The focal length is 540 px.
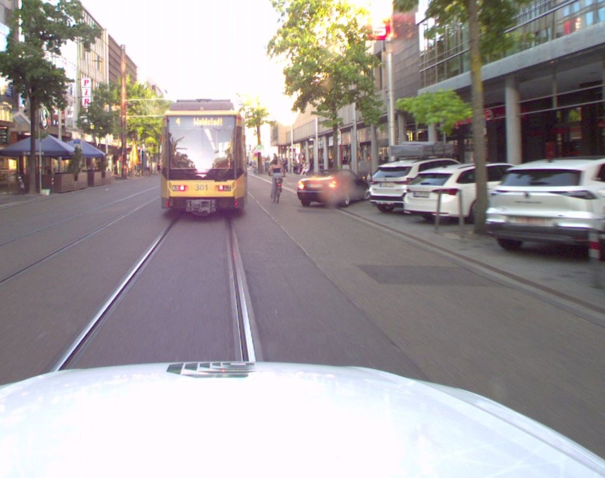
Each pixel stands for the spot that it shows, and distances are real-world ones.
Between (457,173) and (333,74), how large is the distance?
12.3 m

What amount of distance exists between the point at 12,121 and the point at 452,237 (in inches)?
937

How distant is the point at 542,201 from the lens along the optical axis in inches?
363

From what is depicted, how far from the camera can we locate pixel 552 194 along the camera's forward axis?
29.9 feet

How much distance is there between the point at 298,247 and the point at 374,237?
253 centimetres

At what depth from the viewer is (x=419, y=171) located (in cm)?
1641

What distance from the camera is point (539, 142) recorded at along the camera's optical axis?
84.9 ft

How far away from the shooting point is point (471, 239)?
11670mm

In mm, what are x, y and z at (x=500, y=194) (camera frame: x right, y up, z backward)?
(3206, 802, -9722)

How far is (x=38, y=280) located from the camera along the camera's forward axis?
22.2 feet

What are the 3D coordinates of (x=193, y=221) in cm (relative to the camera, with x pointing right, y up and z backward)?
(-290, 47, -1387)

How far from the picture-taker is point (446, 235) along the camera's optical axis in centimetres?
1254

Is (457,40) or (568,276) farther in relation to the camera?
(457,40)

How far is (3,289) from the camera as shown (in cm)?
628

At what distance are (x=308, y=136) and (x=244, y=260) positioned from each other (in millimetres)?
48633

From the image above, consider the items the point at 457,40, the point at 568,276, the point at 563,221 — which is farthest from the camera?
the point at 457,40

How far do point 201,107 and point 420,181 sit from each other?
6041 millimetres

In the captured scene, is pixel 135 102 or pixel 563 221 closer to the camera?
pixel 563 221

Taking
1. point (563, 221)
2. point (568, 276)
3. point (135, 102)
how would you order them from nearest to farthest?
point (568, 276), point (563, 221), point (135, 102)

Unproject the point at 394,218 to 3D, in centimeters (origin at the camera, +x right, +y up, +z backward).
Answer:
(245, 67, -1598)

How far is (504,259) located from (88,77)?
169 ft

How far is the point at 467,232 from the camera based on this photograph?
12.9 metres

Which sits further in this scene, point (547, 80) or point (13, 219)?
point (547, 80)
